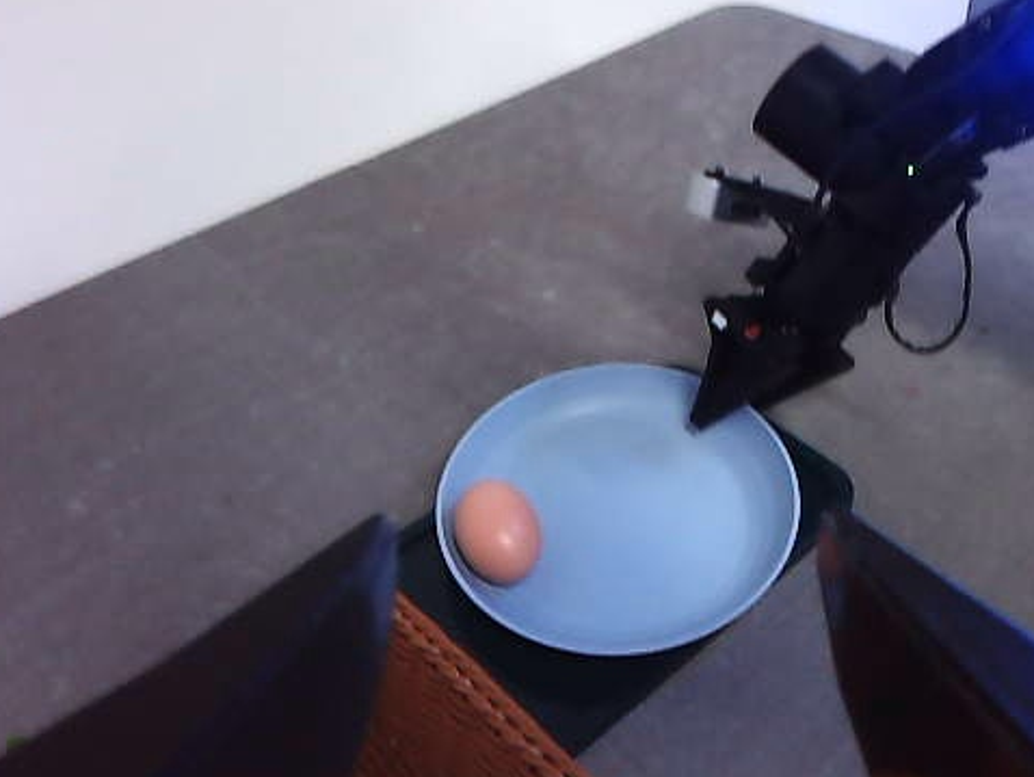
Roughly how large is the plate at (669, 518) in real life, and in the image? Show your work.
Real size ≈ 20.2 cm
Edge pixels: (435, 509), (799, 509)
Size in the image = 799 - 435 = 364 px
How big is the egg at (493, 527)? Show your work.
Real size ≈ 5.4 cm
Edge pixels: (462, 496), (532, 566)
Size in the image = √((532 - 462)² + (566 - 496)²) = 99 px
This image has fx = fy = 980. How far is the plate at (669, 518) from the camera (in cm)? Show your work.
Depth = focal length × real size / size in the image = 980 × 20.2 / 364 = 54.4 cm
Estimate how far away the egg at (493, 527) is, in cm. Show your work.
Depth = focal length × real size / size in the image = 980 × 5.4 / 99 = 53.5 cm
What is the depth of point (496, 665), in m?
0.50
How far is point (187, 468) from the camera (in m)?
0.61
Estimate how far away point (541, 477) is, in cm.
59.2
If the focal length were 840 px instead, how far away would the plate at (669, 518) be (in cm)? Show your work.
Depth = focal length × real size / size in the image = 840 × 20.2 / 364 = 46.6 cm
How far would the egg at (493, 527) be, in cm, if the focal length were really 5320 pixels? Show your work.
Depth = focal length × real size / size in the image = 5320 × 5.4 / 99 = 290.2 cm
